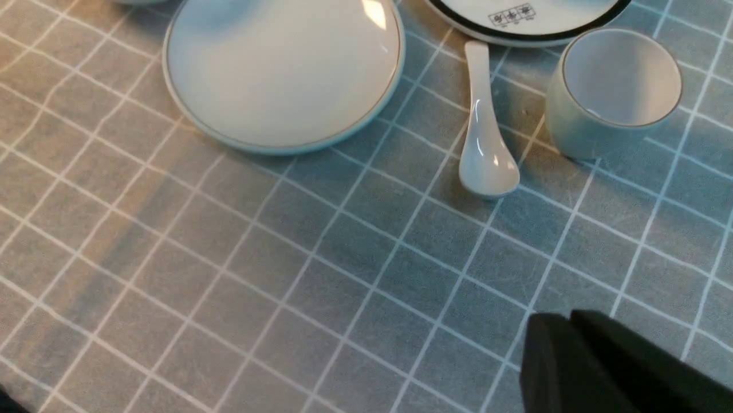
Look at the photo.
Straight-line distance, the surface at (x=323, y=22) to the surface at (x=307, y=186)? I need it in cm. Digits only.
13.7
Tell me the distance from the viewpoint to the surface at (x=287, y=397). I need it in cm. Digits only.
32.8
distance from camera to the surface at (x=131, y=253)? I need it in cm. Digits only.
36.0
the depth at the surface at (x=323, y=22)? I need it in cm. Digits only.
41.1
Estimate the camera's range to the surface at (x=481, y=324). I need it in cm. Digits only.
34.1
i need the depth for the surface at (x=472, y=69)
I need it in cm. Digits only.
39.2
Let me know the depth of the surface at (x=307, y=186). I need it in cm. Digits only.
37.4
